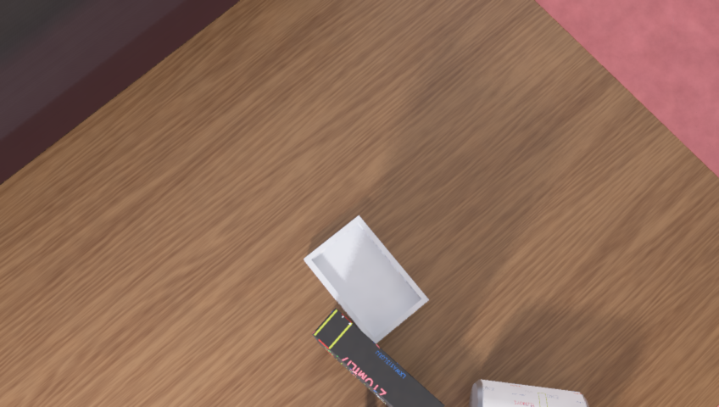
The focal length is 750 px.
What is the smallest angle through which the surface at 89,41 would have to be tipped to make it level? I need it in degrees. 90°
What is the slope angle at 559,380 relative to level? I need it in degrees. 0°
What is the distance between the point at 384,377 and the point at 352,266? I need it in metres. 0.200 m
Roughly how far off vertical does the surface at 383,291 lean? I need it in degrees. 90°
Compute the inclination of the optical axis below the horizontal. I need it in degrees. 76°
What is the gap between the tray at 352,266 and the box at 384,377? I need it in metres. 0.006 m
